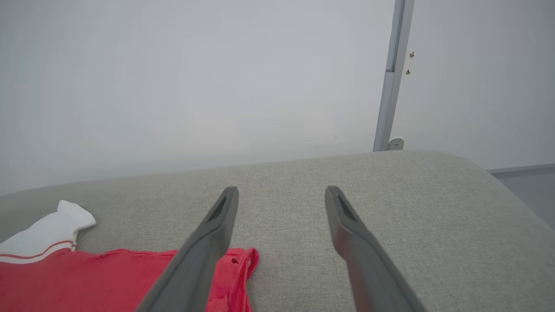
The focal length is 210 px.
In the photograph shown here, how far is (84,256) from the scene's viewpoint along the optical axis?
26.3 centimetres

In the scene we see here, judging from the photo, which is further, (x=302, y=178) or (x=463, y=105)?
(x=463, y=105)

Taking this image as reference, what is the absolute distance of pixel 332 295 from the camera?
207mm

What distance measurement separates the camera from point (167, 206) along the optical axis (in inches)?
13.34

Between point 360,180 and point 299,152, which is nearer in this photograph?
point 360,180

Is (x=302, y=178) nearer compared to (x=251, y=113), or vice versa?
(x=302, y=178)

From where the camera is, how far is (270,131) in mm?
541

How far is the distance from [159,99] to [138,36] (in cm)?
13.1

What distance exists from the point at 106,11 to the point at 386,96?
2.094ft

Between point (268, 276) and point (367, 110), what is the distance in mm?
438

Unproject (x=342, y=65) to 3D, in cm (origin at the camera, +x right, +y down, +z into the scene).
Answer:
(14.1, -19.4, 45.9)

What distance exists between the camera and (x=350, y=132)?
0.548 m

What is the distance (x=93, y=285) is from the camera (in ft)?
0.764

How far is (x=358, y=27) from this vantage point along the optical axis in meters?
0.419

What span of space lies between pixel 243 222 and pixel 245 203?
0.037 m

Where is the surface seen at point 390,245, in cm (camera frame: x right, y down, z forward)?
(12.9, 10.2, 24.3)

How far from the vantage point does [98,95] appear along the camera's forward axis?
1.574 feet
